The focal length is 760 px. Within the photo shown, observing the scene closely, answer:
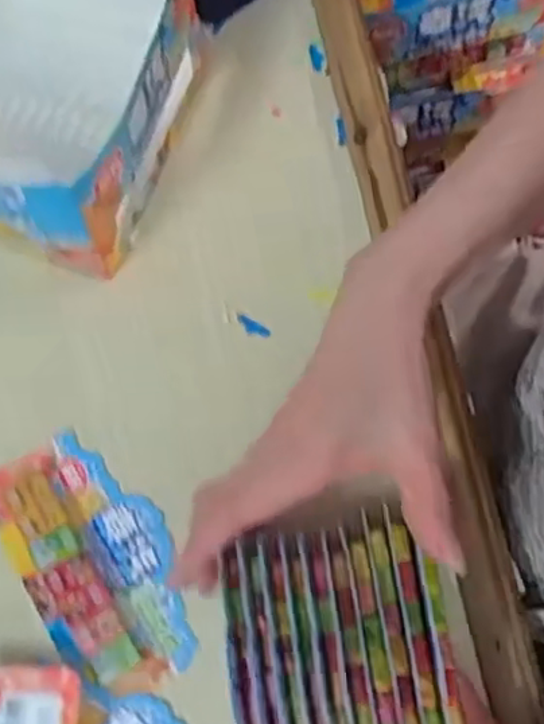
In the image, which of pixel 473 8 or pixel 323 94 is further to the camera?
pixel 473 8

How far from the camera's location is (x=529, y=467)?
0.394 metres

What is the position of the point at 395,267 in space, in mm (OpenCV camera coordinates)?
(52, -38, 329)

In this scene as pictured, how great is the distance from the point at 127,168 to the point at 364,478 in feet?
0.701

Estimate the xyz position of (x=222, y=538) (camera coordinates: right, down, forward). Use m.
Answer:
(-0.021, 0.077, 0.321)

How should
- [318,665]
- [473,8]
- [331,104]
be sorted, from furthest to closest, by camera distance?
1. [473,8]
2. [331,104]
3. [318,665]

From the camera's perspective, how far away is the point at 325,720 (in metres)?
0.330

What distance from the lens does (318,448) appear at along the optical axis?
320 millimetres

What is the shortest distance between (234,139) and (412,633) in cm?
31.5

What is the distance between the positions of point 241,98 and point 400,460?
0.282 metres

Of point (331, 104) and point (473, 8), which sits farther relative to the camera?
point (473, 8)

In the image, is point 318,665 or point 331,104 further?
point 331,104

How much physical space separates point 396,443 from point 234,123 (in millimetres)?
265

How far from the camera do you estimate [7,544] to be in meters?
0.405

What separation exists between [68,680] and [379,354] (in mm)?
218

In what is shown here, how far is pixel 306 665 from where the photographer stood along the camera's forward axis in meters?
0.340

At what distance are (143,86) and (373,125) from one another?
0.441ft

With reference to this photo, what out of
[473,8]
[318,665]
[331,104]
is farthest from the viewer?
[473,8]

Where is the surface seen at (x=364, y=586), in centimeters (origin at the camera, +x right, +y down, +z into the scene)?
(4.4, 10.7, 35.1)

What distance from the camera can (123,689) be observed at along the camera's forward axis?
0.369 m

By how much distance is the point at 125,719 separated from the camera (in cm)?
36.4

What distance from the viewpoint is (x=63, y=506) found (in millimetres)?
404

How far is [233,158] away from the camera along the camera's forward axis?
1.609 feet
